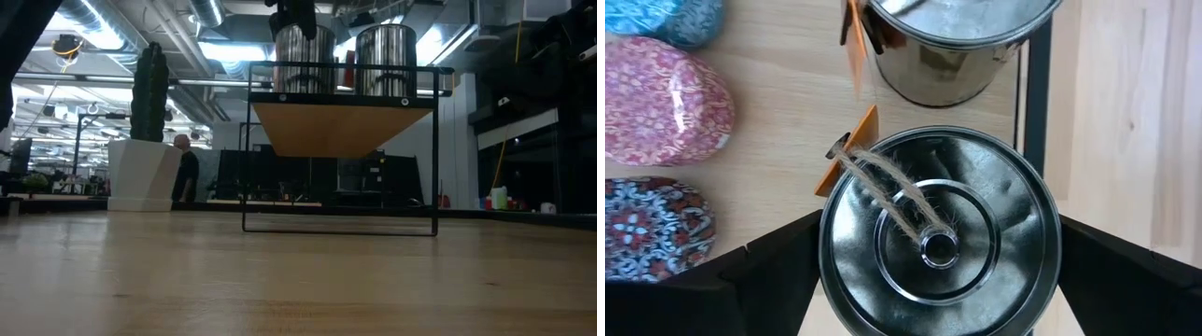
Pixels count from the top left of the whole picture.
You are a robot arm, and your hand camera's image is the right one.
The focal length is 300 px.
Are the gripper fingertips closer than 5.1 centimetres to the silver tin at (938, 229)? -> Yep.
